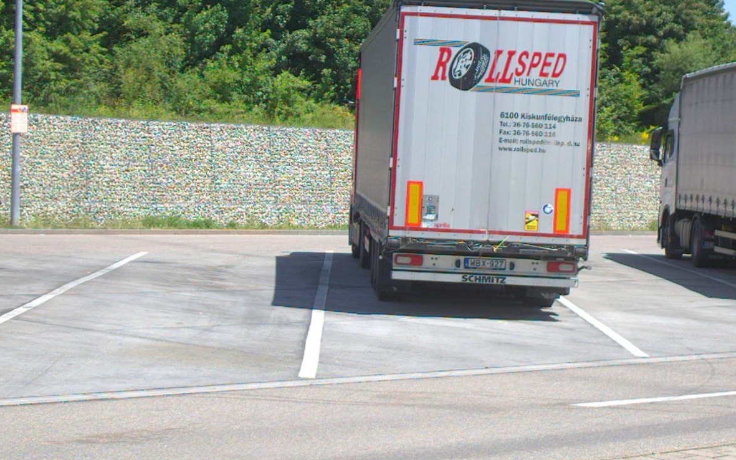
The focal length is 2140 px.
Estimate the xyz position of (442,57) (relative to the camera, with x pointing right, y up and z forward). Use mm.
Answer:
(919, 2130, 26552)

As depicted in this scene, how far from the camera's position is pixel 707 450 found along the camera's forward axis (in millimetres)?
12098

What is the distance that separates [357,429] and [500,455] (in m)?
1.95

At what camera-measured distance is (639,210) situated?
2537 inches

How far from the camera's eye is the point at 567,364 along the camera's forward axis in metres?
21.2

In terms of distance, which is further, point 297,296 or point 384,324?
point 297,296

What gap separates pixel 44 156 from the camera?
4913 centimetres

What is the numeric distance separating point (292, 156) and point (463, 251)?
2691 cm

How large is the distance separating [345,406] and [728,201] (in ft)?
86.2

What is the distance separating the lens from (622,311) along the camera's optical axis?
28.7m

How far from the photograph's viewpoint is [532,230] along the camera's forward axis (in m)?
26.7

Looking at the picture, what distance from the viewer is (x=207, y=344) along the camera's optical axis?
21722 millimetres

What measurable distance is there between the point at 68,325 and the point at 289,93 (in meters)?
34.8

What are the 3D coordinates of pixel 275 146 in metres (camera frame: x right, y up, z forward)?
(-2.36, 2.12, 54.33)

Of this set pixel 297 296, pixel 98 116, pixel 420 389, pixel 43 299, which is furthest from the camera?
pixel 98 116

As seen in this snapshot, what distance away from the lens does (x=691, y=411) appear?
15938mm

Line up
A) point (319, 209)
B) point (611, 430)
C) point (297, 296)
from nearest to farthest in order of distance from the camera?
point (611, 430), point (297, 296), point (319, 209)

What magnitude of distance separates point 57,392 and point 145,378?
139cm

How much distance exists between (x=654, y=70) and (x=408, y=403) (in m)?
54.5

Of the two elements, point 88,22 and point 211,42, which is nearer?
point 88,22

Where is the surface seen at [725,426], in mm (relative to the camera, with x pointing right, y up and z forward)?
(2465, -1348, 14744)

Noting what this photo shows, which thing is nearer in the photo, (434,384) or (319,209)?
(434,384)

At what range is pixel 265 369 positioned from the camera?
1945 cm
